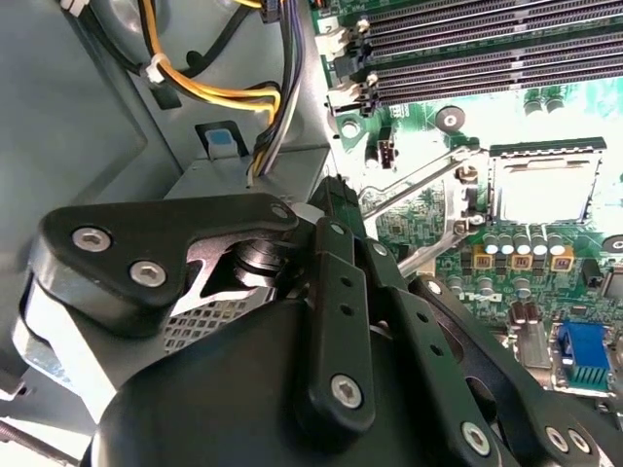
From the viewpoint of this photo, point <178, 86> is 12.4 cm away.
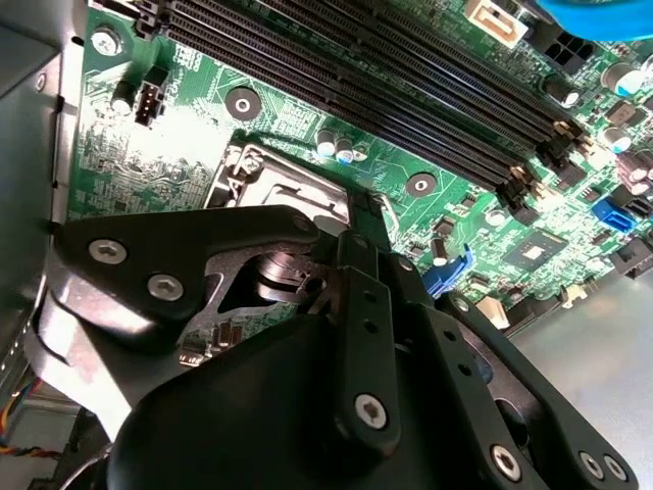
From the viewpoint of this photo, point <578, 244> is 18.8 cm away.
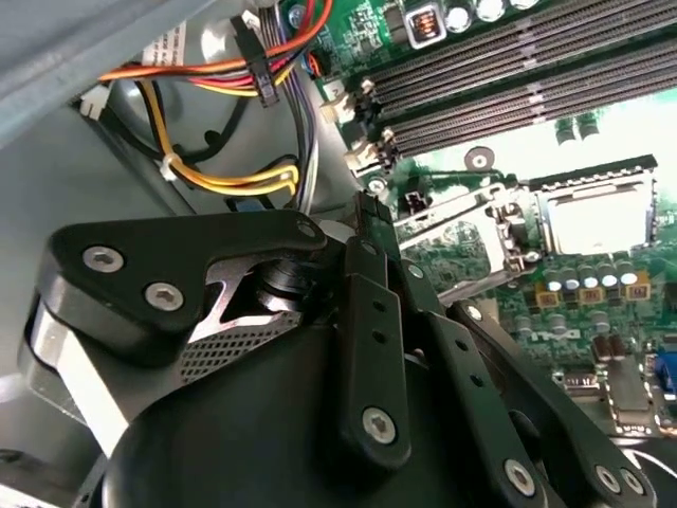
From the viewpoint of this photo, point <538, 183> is 16.6 cm away.
